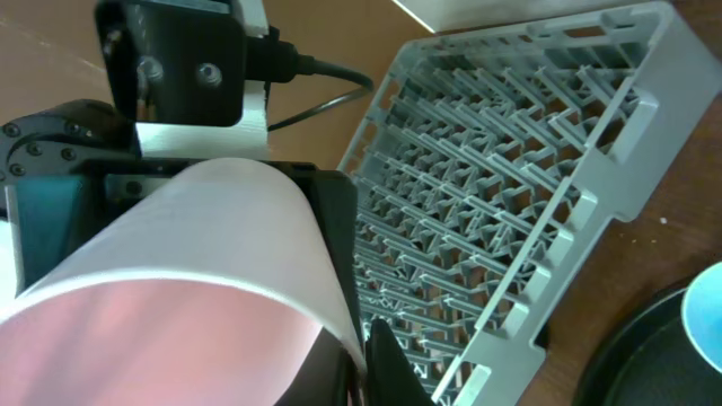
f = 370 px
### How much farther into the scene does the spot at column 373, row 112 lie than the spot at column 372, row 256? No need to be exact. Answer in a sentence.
From the camera, the spot at column 373, row 112 is more distant than the spot at column 372, row 256 by 4 inches.

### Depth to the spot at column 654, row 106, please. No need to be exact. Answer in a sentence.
In camera coordinates, the spot at column 654, row 106 has a depth of 13 inches.

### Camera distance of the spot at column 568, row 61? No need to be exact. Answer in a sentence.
From the lens, the spot at column 568, row 61 is about 17 inches away.

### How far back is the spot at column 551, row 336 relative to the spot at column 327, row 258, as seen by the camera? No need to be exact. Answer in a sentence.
Along the optical axis, the spot at column 551, row 336 lies beyond the spot at column 327, row 258 by 11 inches.

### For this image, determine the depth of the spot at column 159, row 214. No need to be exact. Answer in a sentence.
By my estimate, the spot at column 159, row 214 is 3 inches from the camera.

